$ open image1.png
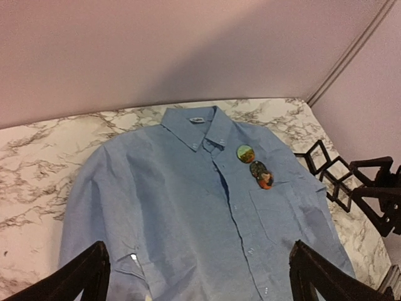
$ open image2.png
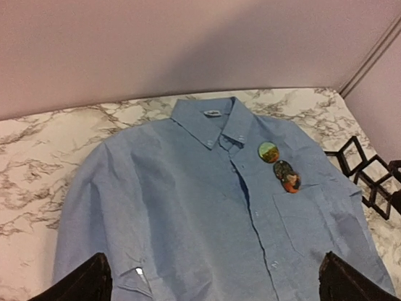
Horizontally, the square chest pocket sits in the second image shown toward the right.
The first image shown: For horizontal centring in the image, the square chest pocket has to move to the left.
